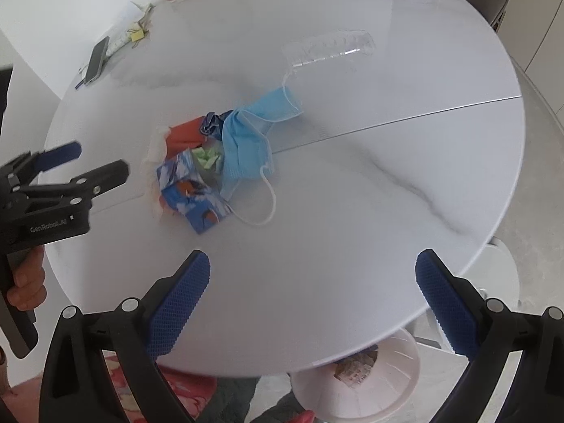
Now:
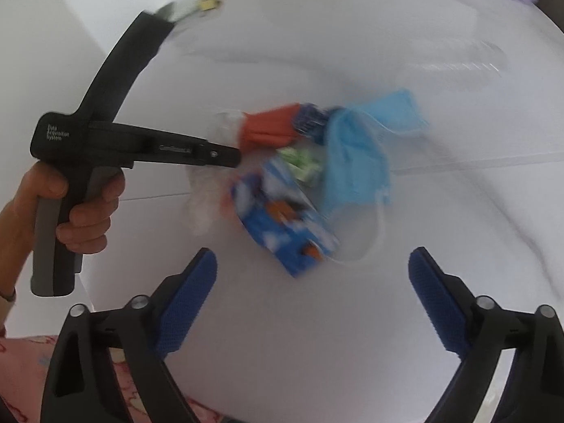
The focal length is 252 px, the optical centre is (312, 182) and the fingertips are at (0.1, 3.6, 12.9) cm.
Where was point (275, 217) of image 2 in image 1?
[183, 193]
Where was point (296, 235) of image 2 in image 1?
[199, 204]
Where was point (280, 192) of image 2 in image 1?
[186, 176]
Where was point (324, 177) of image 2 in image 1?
[223, 163]
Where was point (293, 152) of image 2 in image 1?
[202, 150]
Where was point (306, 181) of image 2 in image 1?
[210, 168]
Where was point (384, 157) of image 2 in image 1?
[265, 140]
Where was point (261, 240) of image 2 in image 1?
[176, 208]
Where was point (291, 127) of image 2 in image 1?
[199, 132]
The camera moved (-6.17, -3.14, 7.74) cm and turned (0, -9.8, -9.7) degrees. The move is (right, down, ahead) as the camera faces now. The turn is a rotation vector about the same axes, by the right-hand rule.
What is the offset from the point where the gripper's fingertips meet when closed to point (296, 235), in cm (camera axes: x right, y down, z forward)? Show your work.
Same point in image 1: (199, 204)
Lens distortion: too large to triangulate
Depth ≈ 19.2 cm
Right of the camera = (x − centre x) × depth / focal length = (296 − 312) × 19.2 / 252 = -1.2 cm
Down from the camera = (y − centre y) × depth / focal length = (235 − 182) × 19.2 / 252 = 4.0 cm
Offset = (right, down, depth) − fingertips = (-1.2, 4.0, 19.2) − (0.1, 3.6, 12.9) = (-1.3, 0.4, 6.3) cm
Between the fingers? no
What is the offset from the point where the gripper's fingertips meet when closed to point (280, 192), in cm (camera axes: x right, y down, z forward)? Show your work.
Same point in image 1: (186, 176)
Lens distortion: too large to triangulate
Depth ≈ 18.5 cm
Right of the camera = (x − centre x) × depth / focal length = (280 − 312) × 18.5 / 252 = -2.3 cm
Down from the camera = (y − centre y) × depth / focal length = (192 − 182) × 18.5 / 252 = 0.7 cm
Offset = (right, down, depth) − fingertips = (-2.3, 0.7, 18.5) − (0.1, 3.6, 12.9) = (-2.4, -2.9, 5.6) cm
Between the fingers? no
